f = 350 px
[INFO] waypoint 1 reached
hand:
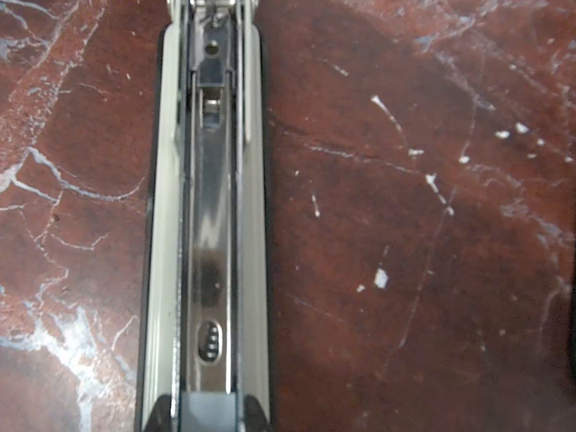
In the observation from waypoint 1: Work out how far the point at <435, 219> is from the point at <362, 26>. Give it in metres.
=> 0.066 metres
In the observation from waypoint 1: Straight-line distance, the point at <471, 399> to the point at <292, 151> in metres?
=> 0.086 metres
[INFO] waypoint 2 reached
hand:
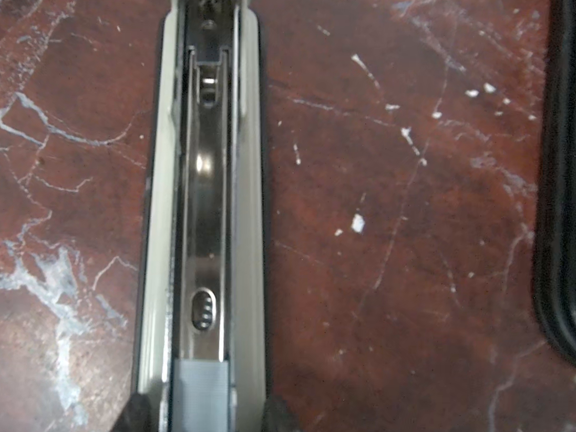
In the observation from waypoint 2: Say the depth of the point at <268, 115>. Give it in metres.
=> 0.124 metres
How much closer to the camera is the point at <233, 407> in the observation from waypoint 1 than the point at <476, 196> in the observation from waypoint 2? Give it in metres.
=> 0.056 metres
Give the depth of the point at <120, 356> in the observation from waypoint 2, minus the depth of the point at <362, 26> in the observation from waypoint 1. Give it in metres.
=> -0.032 metres
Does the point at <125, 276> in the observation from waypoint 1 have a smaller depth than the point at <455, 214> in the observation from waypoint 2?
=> Yep
